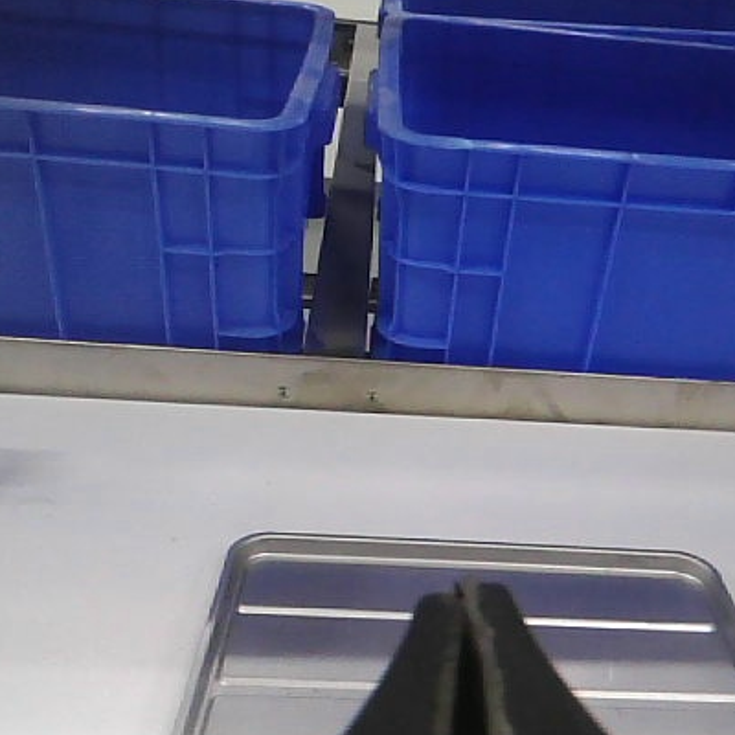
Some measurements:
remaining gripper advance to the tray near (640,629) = 25.2 centimetres
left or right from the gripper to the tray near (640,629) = Right
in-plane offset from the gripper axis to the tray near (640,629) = Right by 8.2 centimetres, then down by 16.5 centimetres
